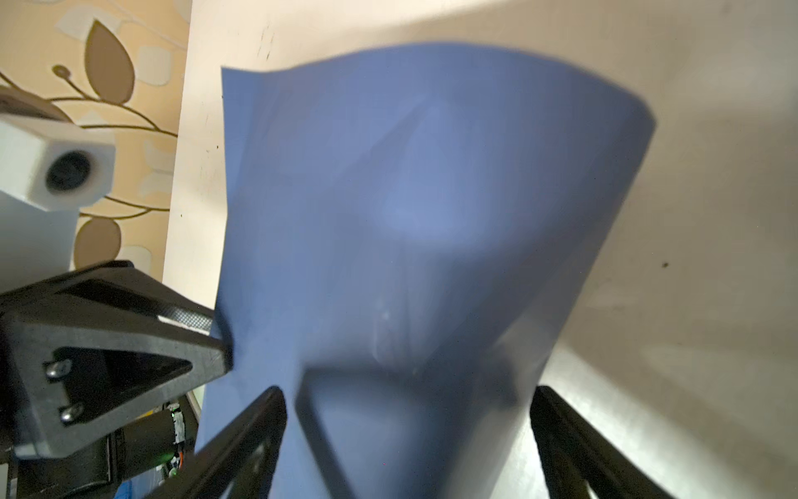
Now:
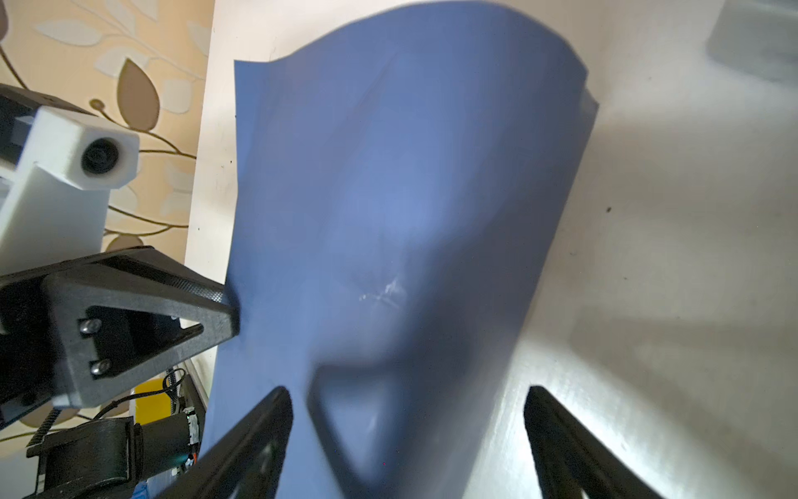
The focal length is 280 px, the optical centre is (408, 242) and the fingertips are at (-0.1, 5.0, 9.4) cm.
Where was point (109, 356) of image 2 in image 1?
[83, 398]
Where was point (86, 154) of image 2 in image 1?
[51, 170]
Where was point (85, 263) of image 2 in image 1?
[52, 294]
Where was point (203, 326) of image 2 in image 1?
[191, 363]
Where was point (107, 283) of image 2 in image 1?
[79, 321]
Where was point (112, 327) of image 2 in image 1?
[85, 365]
